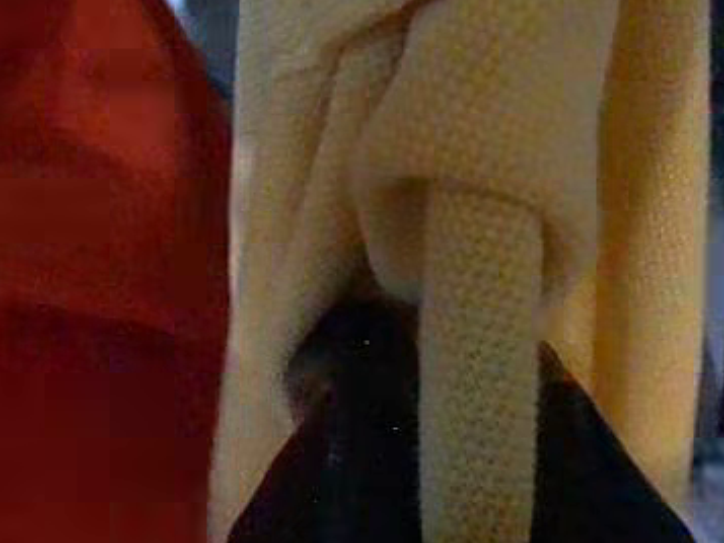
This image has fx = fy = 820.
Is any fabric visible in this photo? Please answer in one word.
Yes
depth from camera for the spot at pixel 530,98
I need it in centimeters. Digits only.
6.1
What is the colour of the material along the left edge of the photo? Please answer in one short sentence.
The material along the left edge is red.
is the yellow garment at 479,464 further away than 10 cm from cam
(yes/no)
No
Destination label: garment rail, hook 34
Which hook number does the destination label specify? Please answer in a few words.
Hook 34
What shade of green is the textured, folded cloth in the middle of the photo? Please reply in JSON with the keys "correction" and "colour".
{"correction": "The textured, folded cloth is not green.", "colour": "pale yellow"}
